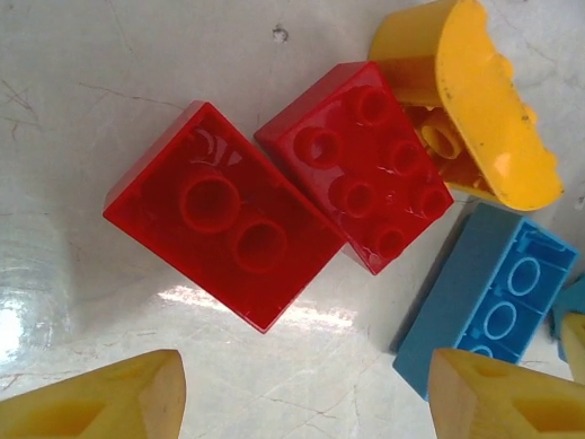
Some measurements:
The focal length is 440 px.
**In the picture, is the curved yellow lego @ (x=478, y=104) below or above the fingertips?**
above

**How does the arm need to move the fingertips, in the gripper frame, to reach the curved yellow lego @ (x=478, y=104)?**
right: 4.1 cm; up: 4.8 cm; forward: 3.7 cm

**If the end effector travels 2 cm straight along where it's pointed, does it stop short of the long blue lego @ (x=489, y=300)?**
yes

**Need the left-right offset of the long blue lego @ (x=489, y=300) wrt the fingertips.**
right: 5.9 cm

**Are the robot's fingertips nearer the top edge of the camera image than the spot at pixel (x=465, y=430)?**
yes

